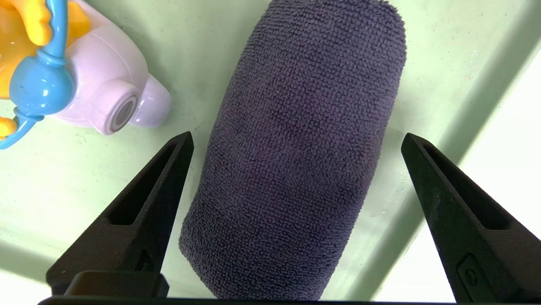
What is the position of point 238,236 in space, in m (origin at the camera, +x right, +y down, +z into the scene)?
(-0.012, 0.029, 0.099)

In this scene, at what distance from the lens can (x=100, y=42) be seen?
92 millimetres

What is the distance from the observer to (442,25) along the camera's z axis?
0.396 ft

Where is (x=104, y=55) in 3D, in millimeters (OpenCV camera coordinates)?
(-57, -33, 92)

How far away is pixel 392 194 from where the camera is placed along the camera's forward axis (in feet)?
0.475

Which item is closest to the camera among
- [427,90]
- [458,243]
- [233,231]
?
[458,243]

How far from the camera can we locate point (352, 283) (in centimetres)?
16.2

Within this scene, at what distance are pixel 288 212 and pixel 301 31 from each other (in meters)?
0.058

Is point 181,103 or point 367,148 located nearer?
point 367,148

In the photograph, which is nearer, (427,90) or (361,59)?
(361,59)

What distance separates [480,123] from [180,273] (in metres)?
0.179

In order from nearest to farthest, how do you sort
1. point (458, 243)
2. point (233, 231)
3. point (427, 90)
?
point (458, 243)
point (233, 231)
point (427, 90)

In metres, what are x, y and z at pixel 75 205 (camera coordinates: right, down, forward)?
(-0.112, 0.029, 0.154)

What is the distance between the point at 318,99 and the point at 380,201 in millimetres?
86

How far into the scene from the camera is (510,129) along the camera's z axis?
135 mm

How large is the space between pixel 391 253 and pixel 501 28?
0.119 meters

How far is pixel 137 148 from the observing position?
0.468ft

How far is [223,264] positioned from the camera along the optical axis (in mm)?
102

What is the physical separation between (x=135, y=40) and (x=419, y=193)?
0.140m

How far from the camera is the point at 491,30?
4.75 inches

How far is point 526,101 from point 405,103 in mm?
58

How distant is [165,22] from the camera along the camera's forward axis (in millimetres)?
124

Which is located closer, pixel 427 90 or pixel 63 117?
pixel 63 117
